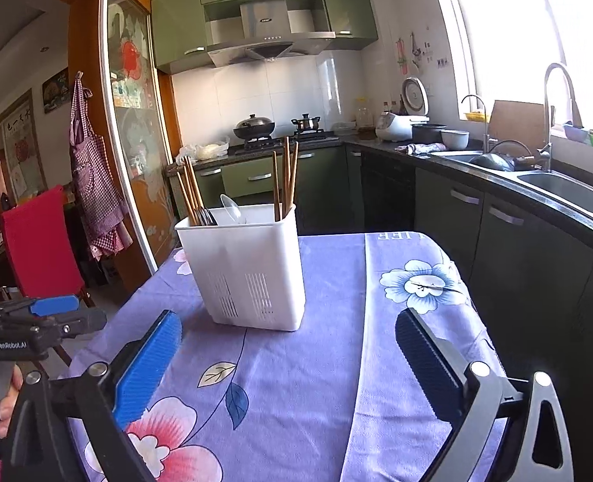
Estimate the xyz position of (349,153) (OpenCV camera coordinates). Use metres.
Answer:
(0.360, -0.595, 1.715)

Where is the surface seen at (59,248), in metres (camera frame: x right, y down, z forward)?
(-1.160, 0.037, 0.916)

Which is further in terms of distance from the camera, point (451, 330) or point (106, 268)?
point (106, 268)

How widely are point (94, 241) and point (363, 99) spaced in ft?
7.73

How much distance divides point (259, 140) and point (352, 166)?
29.42 inches

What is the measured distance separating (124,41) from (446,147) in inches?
75.59

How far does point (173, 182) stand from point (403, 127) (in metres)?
1.54

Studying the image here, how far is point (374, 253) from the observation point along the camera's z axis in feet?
1.60

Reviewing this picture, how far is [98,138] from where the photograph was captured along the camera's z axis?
3.310 feet

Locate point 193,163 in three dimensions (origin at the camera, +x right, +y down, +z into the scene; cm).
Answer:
(-76.0, -57.7, 180.9)

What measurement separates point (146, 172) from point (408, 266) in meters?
1.54

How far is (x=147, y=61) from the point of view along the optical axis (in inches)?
53.90

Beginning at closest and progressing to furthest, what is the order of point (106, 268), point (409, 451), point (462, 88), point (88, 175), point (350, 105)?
point (409, 451), point (88, 175), point (462, 88), point (106, 268), point (350, 105)

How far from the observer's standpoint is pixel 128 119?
3.882 ft

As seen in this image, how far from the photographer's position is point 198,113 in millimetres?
2005

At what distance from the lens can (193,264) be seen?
0.32m

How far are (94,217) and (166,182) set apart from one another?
2.261ft

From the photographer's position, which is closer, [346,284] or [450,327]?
[450,327]

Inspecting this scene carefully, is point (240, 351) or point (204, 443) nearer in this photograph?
point (204, 443)

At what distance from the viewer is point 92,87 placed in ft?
2.93

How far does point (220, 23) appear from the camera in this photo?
65.80 inches

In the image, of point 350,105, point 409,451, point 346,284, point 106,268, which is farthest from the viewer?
point 350,105

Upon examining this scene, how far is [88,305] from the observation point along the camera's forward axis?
1141mm
